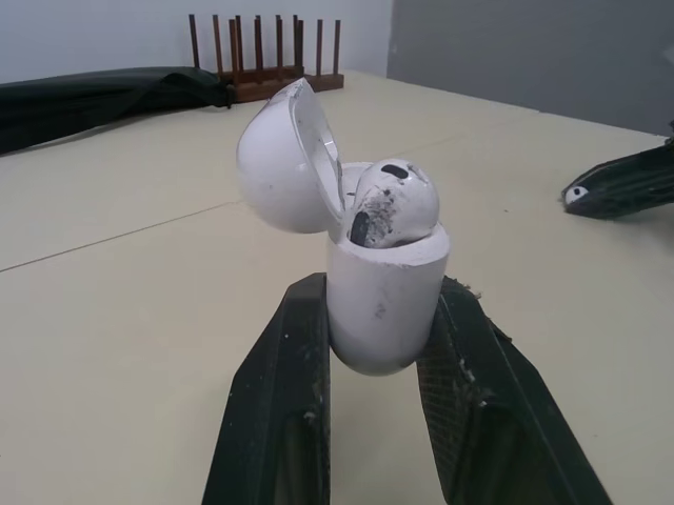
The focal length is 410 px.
Prompt: how far away is the earbud at (396, 202) from the camera in this shot
[centimetres]
Response: About 6.5cm.

Prompt: To grasp the earbud at (396, 202), what opening width is needed? [centimetres]
Response: About 1.4cm.

